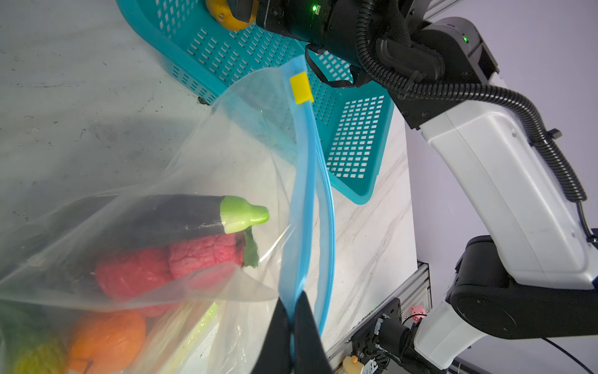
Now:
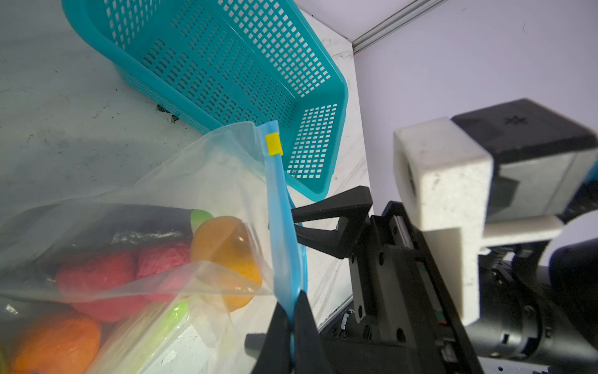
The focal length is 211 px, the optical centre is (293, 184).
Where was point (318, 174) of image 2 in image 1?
[361, 173]
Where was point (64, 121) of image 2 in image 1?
[113, 115]
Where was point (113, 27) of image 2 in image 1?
[160, 16]
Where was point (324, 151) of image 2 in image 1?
[368, 149]
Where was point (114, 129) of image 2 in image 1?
[158, 122]
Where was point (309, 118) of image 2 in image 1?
[351, 111]
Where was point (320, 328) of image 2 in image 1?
[351, 332]
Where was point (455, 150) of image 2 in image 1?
moved
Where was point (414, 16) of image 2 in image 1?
out of view
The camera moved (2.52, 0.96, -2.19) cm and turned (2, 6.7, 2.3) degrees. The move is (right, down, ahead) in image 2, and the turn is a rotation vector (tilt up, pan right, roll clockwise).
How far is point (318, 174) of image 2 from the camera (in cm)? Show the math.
Match in image 1: (361, 173)
Lens distortion: small
With the camera's turn undone = (361, 173) rotated by (-2, -6.7, -2.3) degrees = (334, 178)
Disparity in x = 334 - 318 = 16 px
Pixels from centre = 334 - 293 = 41 px
Depth = (focal length * move right - pixels from centre * move ahead) / disparity = (211 * 2.52 - 41 * (-2.19)) / 16 = (531.72 - (-89.79)) / 16 = 621.51 / 16 = 38.8 cm
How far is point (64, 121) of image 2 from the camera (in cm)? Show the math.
Match in image 1: (113, 115)
Lens distortion: small
With the camera's turn undone = (113, 115) rotated by (-2, -6.7, -2.3) degrees = (65, 124)
Disparity in y = 124 - 121 = 3 px, too small to triangulate
Depth ~ 22.7 cm
